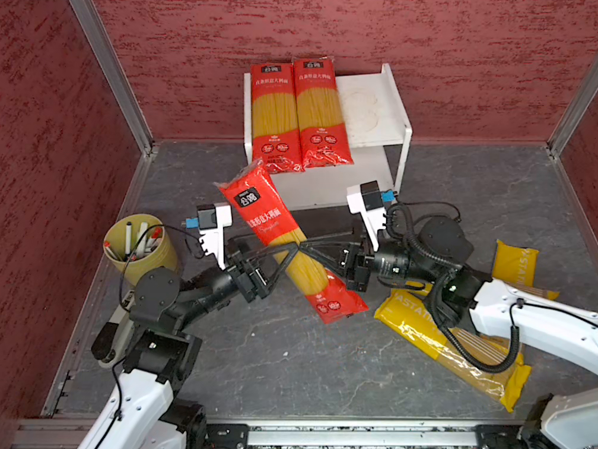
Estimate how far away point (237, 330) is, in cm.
89.1
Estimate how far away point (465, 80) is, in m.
1.099
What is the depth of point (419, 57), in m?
1.039
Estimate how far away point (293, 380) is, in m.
0.830
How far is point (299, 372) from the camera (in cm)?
84.0
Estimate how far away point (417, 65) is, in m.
1.060
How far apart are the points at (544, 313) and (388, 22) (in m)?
0.698
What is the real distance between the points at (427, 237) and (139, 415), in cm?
40.9
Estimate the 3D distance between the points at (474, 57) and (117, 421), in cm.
99.4
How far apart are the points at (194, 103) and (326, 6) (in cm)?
45.6
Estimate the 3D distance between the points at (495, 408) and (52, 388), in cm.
87.0
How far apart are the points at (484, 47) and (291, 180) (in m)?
0.563
